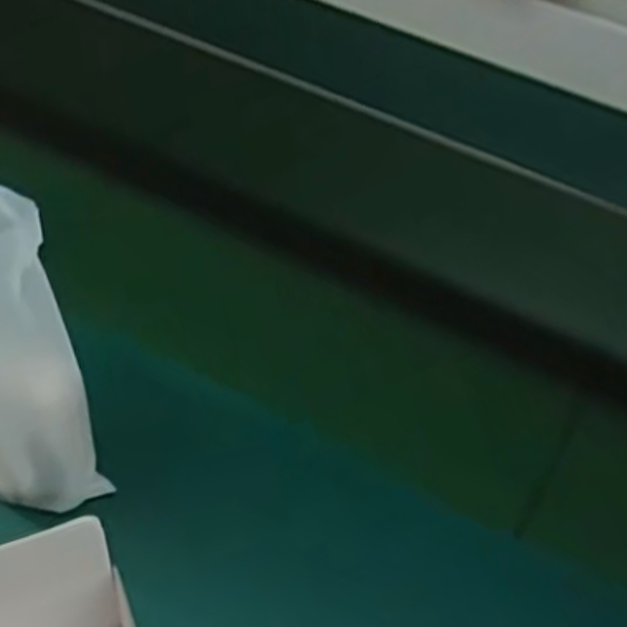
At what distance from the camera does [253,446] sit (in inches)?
30.81

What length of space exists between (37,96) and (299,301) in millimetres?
389

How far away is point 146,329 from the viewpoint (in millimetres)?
1169

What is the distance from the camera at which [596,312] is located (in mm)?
1041

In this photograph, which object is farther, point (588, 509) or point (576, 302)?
point (576, 302)

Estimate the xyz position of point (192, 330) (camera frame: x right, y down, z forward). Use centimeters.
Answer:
(-14.8, 2.1, 116.2)

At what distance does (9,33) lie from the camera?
1117 mm

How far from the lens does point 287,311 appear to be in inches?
44.48

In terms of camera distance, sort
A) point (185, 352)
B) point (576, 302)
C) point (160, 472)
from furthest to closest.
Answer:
point (185, 352)
point (576, 302)
point (160, 472)

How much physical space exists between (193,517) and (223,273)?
438 millimetres

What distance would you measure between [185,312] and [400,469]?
1.038 feet

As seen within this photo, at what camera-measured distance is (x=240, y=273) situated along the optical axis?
1132 millimetres

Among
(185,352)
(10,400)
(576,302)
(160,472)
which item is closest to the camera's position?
(10,400)

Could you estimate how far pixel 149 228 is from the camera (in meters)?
1.132

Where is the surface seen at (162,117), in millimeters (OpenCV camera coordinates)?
(-172, -221, 1091)

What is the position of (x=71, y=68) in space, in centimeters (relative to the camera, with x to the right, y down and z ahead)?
(-27.8, -28.1, 110.0)

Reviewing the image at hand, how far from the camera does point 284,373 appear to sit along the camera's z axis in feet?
3.793

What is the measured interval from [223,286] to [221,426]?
1.233 feet

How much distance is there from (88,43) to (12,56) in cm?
10.3

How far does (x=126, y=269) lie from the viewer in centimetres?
115.2

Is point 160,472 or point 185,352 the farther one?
point 185,352

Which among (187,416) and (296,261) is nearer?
(187,416)

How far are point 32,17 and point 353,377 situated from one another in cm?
55.8
